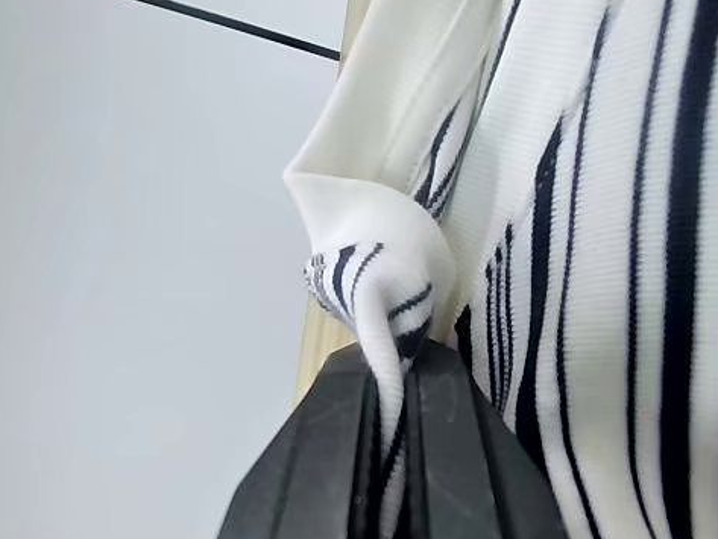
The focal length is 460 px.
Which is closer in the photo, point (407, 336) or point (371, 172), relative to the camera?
point (407, 336)

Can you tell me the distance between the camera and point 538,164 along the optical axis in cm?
8.4

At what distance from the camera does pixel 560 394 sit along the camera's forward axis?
0.072 m

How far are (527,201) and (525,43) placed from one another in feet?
0.101

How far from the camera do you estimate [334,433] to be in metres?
0.059

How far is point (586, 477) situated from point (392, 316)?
43mm

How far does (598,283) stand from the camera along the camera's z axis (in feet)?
0.234

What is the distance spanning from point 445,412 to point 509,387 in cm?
2.6

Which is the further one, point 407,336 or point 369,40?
point 369,40

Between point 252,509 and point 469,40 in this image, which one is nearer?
point 252,509

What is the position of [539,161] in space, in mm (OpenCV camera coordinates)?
(33, -20, 84)

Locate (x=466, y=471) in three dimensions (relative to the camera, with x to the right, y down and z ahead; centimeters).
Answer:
(1.4, 2.5, 5.4)

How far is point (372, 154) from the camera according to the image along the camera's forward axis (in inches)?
4.26

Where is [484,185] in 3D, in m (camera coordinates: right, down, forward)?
(0.026, -0.017, 0.095)

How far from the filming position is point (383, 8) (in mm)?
105

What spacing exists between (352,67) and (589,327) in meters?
0.080

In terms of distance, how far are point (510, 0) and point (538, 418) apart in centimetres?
8.2

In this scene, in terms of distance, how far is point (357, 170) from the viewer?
10.8cm

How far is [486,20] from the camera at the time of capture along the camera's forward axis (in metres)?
0.101

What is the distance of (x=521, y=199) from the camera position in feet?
0.283

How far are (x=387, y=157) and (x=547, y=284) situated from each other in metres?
0.048
